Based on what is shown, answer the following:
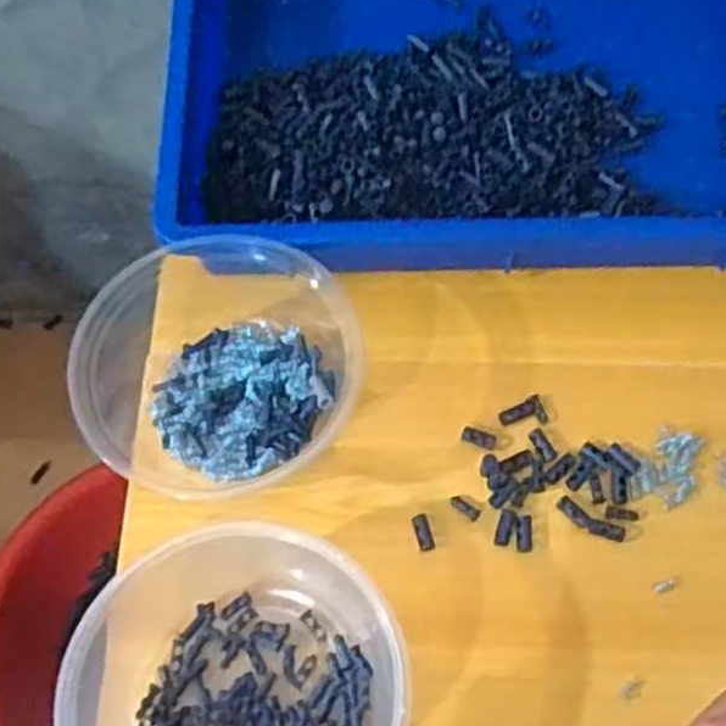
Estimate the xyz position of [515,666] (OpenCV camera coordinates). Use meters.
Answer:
(0.073, 0.146, 0.424)

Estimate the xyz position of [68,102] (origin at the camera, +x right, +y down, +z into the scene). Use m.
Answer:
(-0.238, -0.210, 0.771)

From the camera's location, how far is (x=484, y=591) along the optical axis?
1.452ft

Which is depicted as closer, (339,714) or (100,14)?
(339,714)

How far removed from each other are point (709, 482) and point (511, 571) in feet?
0.376

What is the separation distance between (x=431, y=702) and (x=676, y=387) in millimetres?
211

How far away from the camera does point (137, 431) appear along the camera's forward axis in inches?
19.18

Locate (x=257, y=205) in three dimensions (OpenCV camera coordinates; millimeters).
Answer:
(-57, -86, 512)

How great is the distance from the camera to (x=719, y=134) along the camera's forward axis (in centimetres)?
54.4

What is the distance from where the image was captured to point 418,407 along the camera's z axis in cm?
48.6

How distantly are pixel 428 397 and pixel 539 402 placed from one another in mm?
60

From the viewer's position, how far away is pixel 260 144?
53.1cm

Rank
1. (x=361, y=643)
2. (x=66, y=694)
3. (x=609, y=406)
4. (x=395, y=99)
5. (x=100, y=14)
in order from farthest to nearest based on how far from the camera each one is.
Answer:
(x=100, y=14) > (x=395, y=99) > (x=609, y=406) > (x=361, y=643) > (x=66, y=694)

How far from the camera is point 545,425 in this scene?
1.556ft

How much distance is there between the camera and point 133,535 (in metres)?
0.465

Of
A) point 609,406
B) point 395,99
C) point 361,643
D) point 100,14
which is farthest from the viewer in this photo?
point 100,14

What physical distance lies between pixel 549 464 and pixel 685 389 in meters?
0.089

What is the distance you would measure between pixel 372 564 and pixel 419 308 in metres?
0.149

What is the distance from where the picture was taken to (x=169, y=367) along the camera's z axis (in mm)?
494

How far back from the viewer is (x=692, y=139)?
54.4 cm

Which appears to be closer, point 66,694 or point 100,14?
point 66,694

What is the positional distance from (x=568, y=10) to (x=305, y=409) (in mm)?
313

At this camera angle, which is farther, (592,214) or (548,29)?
(548,29)
